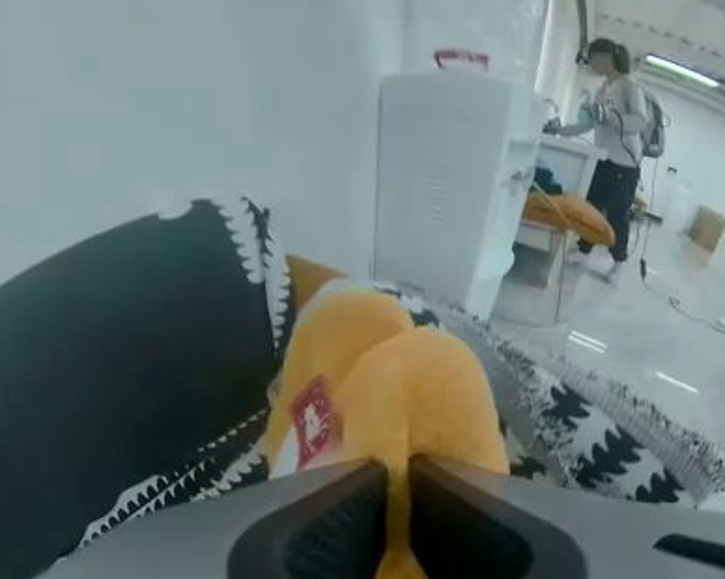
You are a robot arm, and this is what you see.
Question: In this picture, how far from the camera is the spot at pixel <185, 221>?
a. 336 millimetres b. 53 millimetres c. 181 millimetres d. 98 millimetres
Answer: a.

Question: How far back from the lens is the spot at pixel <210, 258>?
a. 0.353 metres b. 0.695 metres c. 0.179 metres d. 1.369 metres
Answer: a.

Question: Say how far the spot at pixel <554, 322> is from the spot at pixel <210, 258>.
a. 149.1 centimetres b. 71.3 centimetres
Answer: a.

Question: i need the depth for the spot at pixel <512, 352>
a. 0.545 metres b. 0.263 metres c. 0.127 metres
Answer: b.

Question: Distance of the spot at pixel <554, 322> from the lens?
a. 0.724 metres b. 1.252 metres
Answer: b.

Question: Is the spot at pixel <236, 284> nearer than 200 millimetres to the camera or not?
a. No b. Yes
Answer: a.

